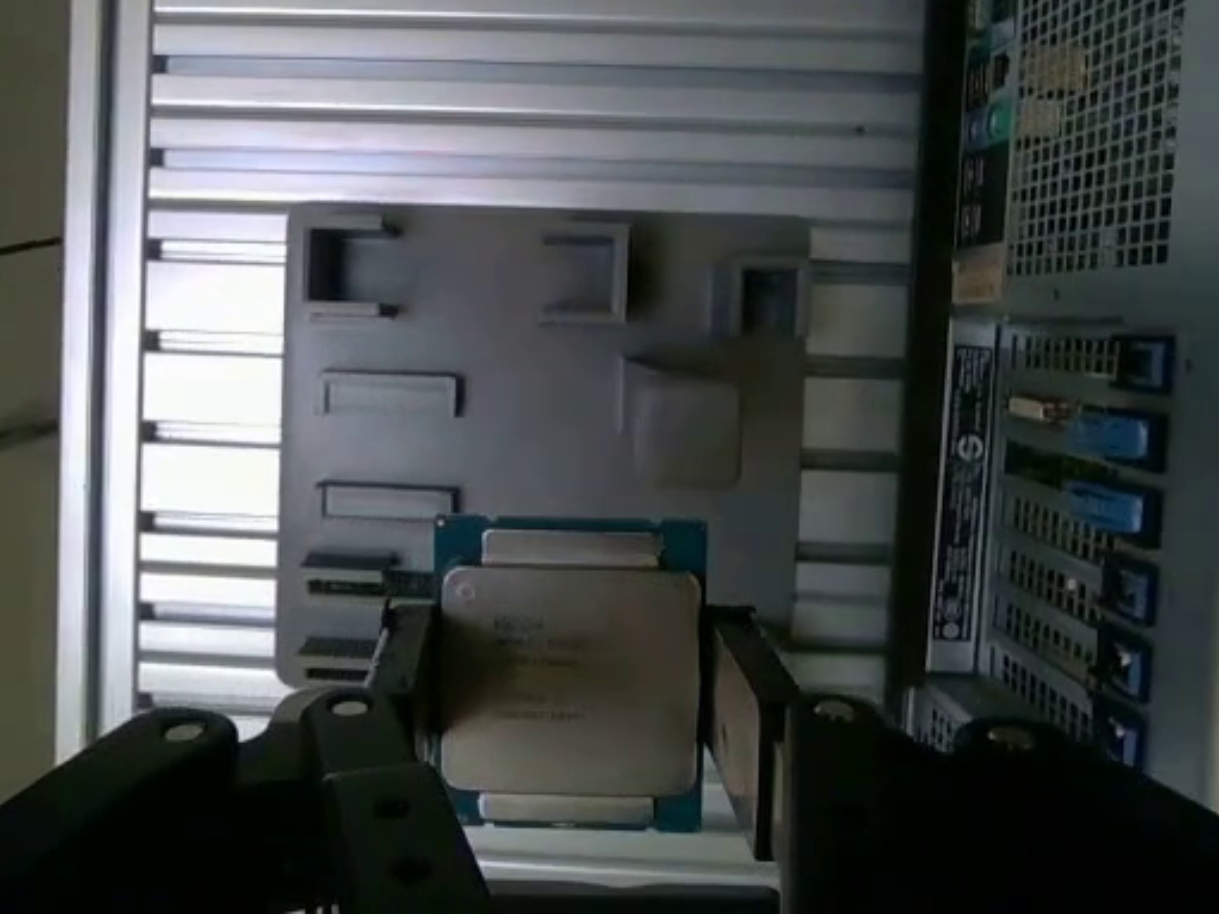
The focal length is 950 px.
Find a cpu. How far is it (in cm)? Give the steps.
Position in the image: (566, 655)
Endpoints: (566, 824), (573, 523)
Size in pixels = sqrt((573 - 566)^2 + (824 - 523)^2) = 301 px
Real size ≈ 5.0 cm
Depth = focal length * real size / size in pixels = 950 * 5.0 / 301 = 15.8 cm
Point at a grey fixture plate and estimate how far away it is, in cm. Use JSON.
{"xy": [518, 378], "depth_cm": 39.4}
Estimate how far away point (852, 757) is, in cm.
10.2
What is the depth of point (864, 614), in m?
0.398
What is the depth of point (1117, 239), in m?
0.268
